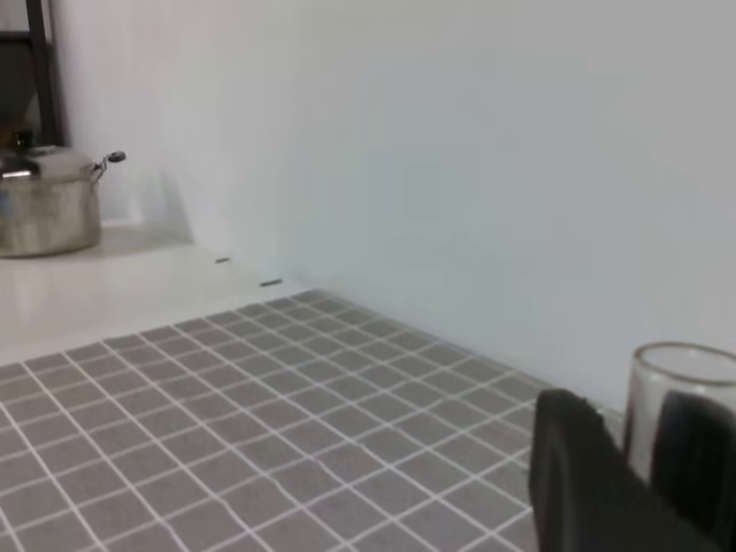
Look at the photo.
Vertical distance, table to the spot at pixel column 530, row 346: 1.1in
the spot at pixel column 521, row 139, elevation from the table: 8.6in
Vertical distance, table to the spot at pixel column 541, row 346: 1.3in
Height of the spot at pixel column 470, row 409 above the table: 0.0in
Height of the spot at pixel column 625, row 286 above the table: 4.3in
